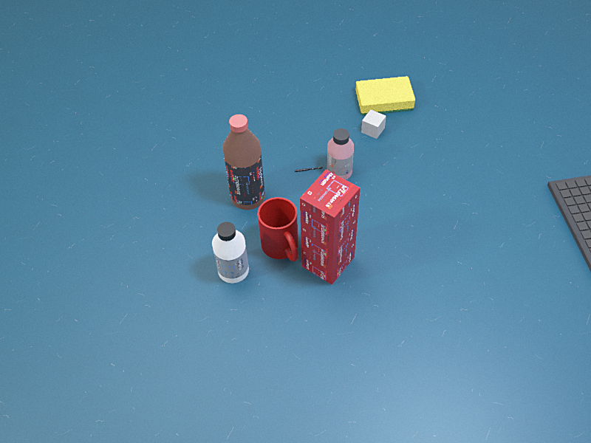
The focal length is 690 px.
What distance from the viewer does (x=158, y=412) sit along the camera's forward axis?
1081 millimetres

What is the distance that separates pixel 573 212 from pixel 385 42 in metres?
0.586

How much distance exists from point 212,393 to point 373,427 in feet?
0.843

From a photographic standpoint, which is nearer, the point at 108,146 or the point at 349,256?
the point at 349,256

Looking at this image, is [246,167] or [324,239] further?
[246,167]

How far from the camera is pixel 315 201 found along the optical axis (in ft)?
3.495

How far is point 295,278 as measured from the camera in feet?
3.995

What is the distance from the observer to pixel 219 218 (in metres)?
1.298

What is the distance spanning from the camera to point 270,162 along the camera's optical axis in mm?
1377

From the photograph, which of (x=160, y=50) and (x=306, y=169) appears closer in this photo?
(x=306, y=169)

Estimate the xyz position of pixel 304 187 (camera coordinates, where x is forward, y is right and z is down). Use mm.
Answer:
(1339, 18, -66)

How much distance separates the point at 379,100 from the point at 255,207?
1.166 ft

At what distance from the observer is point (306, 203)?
1.071 meters

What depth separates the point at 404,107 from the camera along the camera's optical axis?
144.1 cm

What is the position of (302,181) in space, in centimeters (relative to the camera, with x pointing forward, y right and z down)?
(134.6, 1.4, -7.7)

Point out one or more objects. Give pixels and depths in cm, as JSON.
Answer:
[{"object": "sponge", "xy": [385, 95], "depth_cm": 143.5}, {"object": "box", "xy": [329, 226], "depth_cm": 107.6}, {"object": "cube", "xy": [373, 124], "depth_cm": 138.3}, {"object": "mug", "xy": [278, 237], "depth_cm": 118.7}]

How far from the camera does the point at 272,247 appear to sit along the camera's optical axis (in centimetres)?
121.5

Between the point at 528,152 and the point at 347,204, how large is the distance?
504mm
